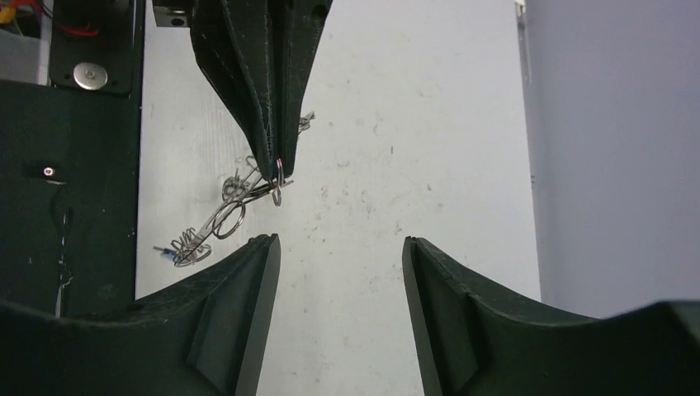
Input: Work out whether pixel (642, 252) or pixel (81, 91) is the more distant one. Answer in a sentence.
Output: Between pixel (81, 91) and pixel (642, 252), the one that lies farther from the camera is pixel (642, 252).
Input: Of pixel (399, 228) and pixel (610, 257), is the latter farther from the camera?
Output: Yes
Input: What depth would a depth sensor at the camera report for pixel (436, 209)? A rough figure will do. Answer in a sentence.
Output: Relative to the camera, pixel (436, 209) sits at a depth of 599 mm.
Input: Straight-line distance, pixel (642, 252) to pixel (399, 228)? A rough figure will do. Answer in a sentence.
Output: From pixel (642, 252) to pixel (399, 228) it is 424 mm.
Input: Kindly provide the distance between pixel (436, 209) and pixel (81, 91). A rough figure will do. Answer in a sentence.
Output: Pixel (436, 209) and pixel (81, 91) sit about 502 mm from each other.
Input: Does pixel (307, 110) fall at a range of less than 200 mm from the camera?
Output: No
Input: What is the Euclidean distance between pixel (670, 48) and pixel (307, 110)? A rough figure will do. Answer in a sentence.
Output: The real-world distance between pixel (670, 48) and pixel (307, 110) is approximately 594 mm.
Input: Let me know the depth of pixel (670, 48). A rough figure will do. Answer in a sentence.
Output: In camera coordinates, pixel (670, 48) has a depth of 573 mm.
